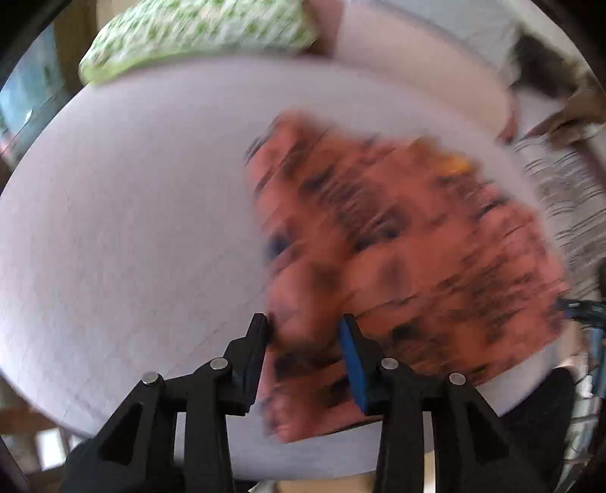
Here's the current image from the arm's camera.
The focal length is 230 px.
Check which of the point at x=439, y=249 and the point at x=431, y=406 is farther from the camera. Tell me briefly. The point at x=439, y=249 is more distant.
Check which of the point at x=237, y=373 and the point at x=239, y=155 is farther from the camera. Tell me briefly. The point at x=239, y=155 is more distant.
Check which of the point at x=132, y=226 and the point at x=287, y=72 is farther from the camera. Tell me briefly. The point at x=287, y=72 is more distant.
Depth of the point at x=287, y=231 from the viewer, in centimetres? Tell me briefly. Around 14.2cm.
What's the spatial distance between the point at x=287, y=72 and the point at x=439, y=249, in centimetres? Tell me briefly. 38.4cm
